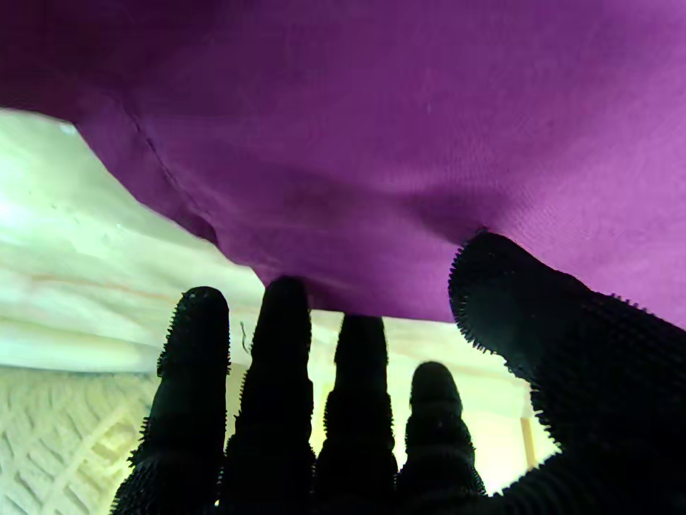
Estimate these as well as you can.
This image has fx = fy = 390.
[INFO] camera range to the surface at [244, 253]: 12.7cm
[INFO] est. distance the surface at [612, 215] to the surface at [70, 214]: 16.3cm
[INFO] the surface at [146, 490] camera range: 7.7cm
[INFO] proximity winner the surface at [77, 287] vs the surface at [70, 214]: the surface at [70, 214]
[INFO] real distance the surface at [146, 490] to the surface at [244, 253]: 7.0cm
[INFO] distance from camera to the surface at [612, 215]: 8.6cm
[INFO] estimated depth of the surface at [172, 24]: 6.4cm
